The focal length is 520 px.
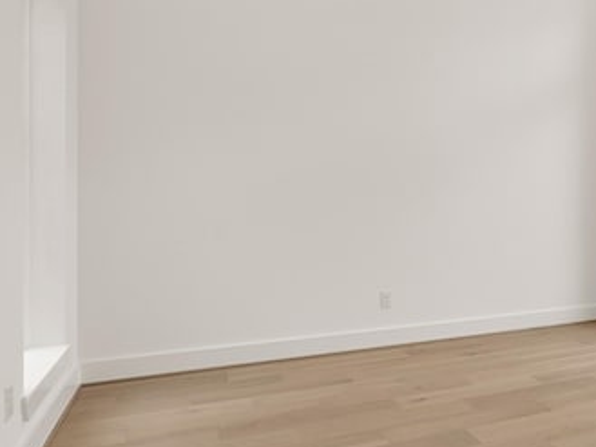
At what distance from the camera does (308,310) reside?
327 centimetres

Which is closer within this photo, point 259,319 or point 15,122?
point 15,122

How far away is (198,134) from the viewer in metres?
3.12

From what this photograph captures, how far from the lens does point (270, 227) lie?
321 centimetres

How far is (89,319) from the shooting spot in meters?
3.05

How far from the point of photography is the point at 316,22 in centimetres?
323

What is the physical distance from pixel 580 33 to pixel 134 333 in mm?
3706

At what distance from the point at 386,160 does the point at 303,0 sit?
1096 mm

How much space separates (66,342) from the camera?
9.15 feet

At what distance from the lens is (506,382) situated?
259 cm

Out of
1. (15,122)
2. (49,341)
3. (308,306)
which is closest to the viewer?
(15,122)

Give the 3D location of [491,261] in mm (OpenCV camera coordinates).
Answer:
(1383, 272, 3550)

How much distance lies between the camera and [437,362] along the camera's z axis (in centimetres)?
298

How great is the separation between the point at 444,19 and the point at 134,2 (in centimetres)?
190

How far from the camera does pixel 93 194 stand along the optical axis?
119 inches

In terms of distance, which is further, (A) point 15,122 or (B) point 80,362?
(B) point 80,362

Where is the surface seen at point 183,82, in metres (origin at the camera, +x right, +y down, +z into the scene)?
(-0.60, -0.79, 3.09)

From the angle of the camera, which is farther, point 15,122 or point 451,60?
point 451,60

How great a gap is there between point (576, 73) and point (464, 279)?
185cm

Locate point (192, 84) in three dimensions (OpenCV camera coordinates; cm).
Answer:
(-56, -79, 310)

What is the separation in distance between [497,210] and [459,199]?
1.06 feet

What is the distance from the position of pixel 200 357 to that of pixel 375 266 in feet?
3.77

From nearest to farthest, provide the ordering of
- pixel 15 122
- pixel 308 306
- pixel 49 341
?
pixel 15 122 → pixel 49 341 → pixel 308 306
